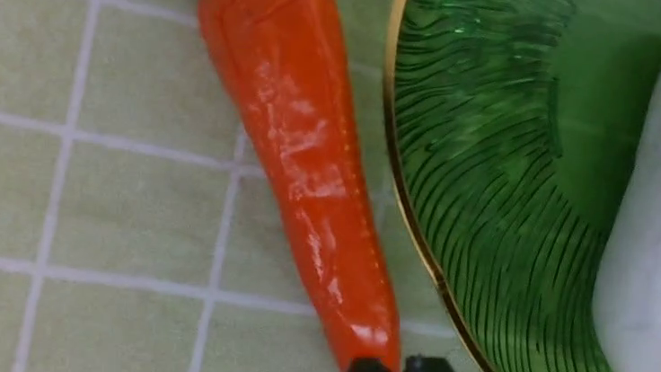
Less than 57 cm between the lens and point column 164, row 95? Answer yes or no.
yes
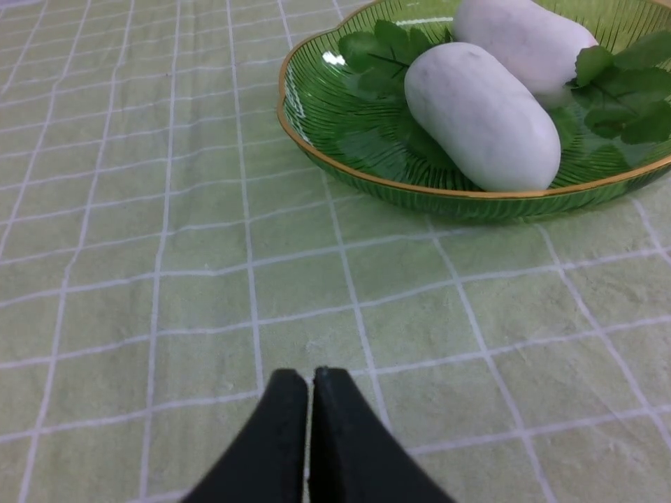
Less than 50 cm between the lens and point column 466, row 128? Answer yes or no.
yes
